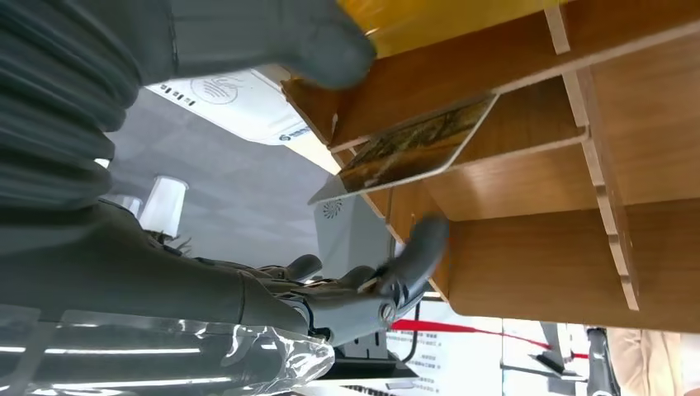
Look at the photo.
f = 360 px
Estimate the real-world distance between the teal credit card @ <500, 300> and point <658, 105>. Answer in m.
I don't see any teal credit card in this image.

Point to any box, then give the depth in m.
<529, 190>, 0.198 m

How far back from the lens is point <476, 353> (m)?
5.090 m.

